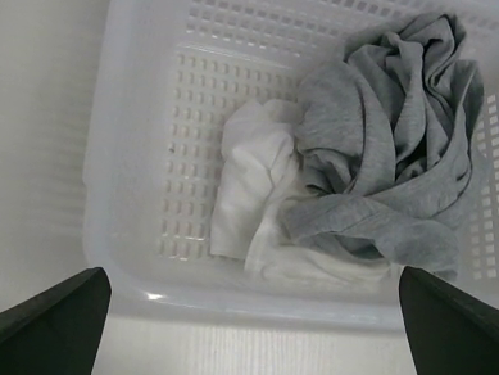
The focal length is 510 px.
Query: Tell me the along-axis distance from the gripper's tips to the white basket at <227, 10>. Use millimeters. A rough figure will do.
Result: The white basket: 294 mm.
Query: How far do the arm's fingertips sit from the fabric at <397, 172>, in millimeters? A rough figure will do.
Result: Looks like 233 mm.
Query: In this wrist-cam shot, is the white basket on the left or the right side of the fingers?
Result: It's left for the white basket.
